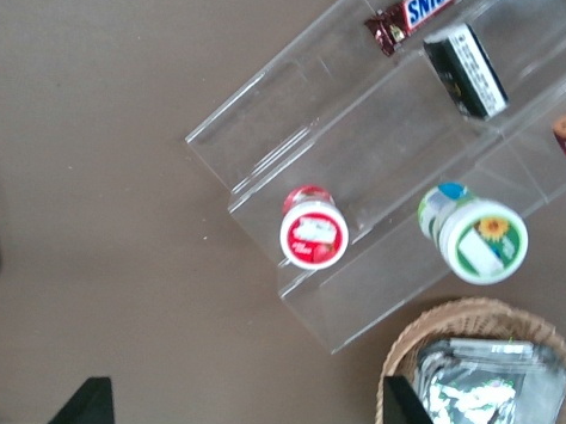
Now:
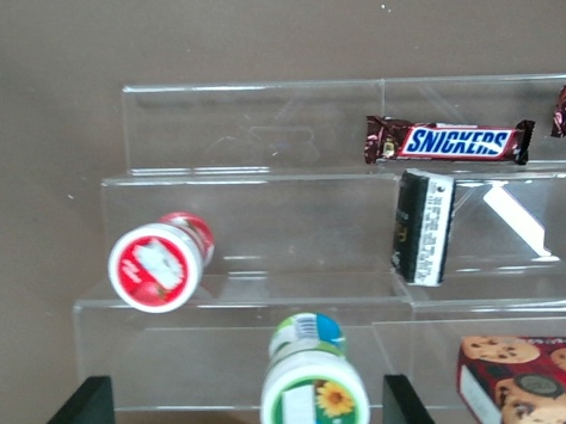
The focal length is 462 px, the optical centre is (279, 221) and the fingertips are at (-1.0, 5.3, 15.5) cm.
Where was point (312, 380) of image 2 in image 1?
[470, 227]
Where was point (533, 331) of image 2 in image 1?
out of view
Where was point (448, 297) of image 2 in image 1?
[522, 106]
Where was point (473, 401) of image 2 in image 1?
out of view
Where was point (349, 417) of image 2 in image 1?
[510, 231]
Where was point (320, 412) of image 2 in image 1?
[490, 242]
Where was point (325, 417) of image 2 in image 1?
[495, 243]
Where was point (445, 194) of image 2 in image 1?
[467, 38]
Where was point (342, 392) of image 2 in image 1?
[494, 220]
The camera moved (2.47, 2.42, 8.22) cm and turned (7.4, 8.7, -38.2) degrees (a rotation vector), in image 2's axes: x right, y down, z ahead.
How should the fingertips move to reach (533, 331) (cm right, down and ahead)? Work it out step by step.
Match in image 1: out of view, so can't triangulate
Estimated depth ≈ 30.9 cm
Right of the camera ≈ 17.2 cm
Down from the camera ≈ 7.4 cm
From the fingertips = (right, down, depth) − fingertips = (17.2, 7.4, 30.9) − (-1.0, 5.3, 15.5) = (18.2, 2.1, 15.4) cm
Between the fingers? no
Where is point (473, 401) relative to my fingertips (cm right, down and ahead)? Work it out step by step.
Match in image 1: out of view, so can't triangulate
Estimated depth ≈ 28.1 cm
Right of the camera ≈ 12.0 cm
Down from the camera ≈ 11.1 cm
From the fingertips = (right, down, depth) − fingertips = (12.0, 11.1, 28.1) − (-1.0, 5.3, 15.5) = (13.0, 5.8, 12.6) cm
Between the fingers? no
